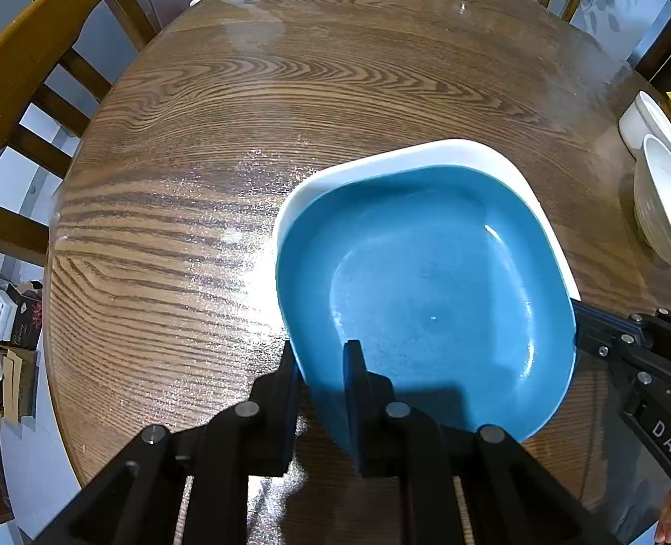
The segment joining the surface at (258, 206) and the surface at (338, 75) has a length of 12.5 cm.
Depth-wise, of the surface at (546, 311) and the surface at (338, 75), the nearer is the surface at (546, 311).
The surface at (505, 198) appears at a camera distance of 13.3 cm.
